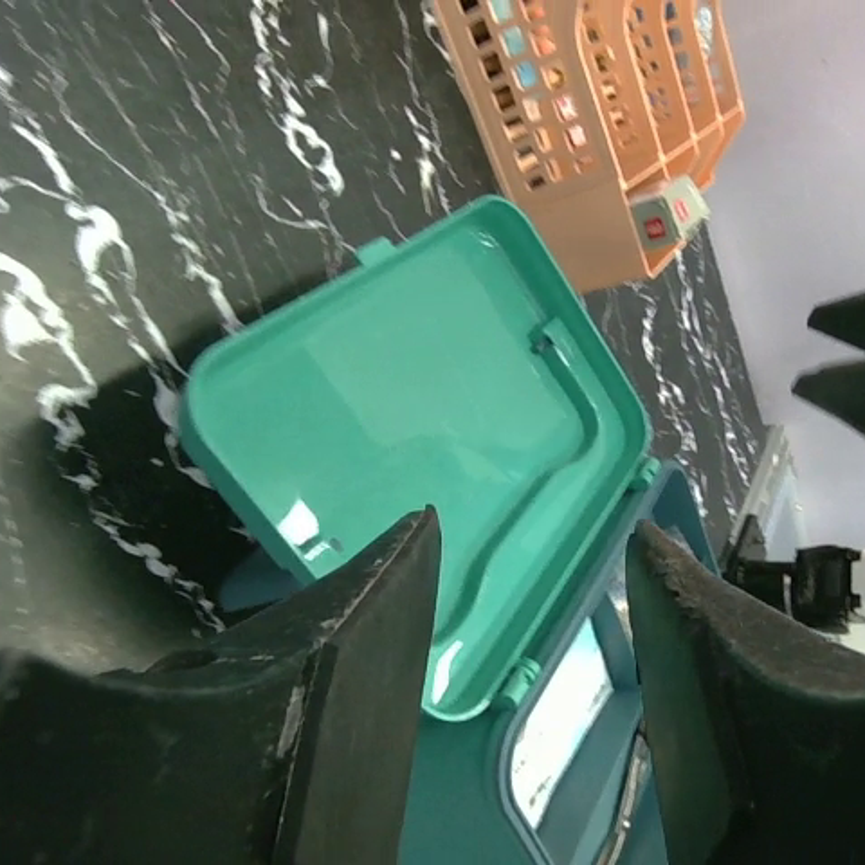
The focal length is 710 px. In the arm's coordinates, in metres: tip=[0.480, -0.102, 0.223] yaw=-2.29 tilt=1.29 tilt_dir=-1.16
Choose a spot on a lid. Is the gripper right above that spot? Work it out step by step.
Lid: at (447, 379)
Where the gripper would land: (81, 541)
Offset right in the picture ≈ 0.112 m
Offset up in the picture ≈ 0.075 m
Picture right, in the arm's axes = (cos(yaw), sin(yaw)) = (cos(-2.29), sin(-2.29)) = (-0.659, -0.752)
Picture up, in the arm's axes = (-sin(yaw), cos(yaw)) = (0.752, -0.659)
Move = offset right × picture right + offset up × picture up = 0.112 × (-0.659, -0.752) + 0.075 × (0.752, -0.659) = (-0.017, -0.134) m
New position = tip + move = (0.480, -0.102) + (-0.017, -0.134) = (0.463, -0.236) m
Length of the move = √((-0.017)² + (-0.134)²) = 0.135 m
Lined up (within 0.02 m)? 0.135 ≥ 0.02, so no
